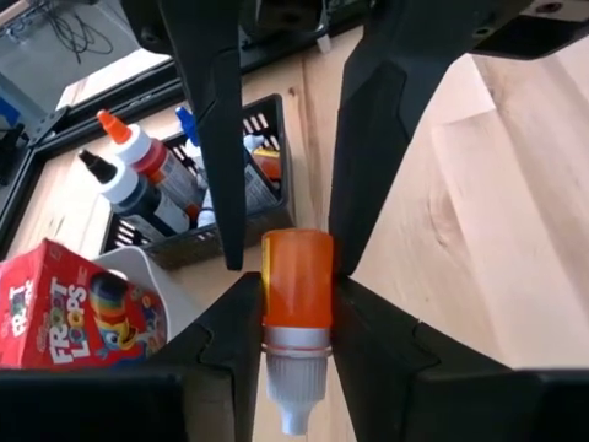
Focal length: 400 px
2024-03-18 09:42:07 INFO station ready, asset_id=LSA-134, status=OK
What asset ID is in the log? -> LSA-134
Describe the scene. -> A black gripper holds a small orange bottle with a white, downward-pointing tip above a light wooden surface. To the left, a dark basket holds several bottles with white collars and colored tips. A red Froot Loops box sits in a white container at the lower left.
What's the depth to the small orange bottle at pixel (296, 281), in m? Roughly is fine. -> About 0.10 m
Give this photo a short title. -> Gripper Holding an Orange Bottle
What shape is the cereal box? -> Rectangular box
